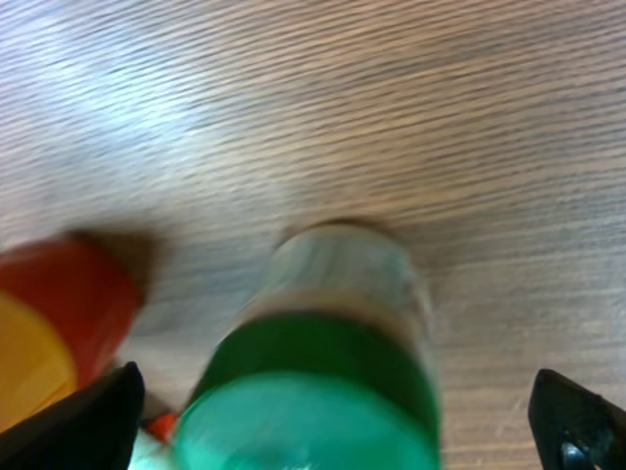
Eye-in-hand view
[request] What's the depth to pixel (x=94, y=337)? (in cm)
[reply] 16.3 centimetres
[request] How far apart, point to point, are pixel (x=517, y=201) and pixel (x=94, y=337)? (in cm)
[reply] 16.4 centimetres
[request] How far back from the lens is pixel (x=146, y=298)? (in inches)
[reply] 7.7 inches
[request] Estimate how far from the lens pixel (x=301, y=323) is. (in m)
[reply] 0.102 metres
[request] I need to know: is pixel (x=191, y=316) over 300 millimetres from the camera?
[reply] no
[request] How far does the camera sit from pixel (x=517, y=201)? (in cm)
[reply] 14.6 centimetres
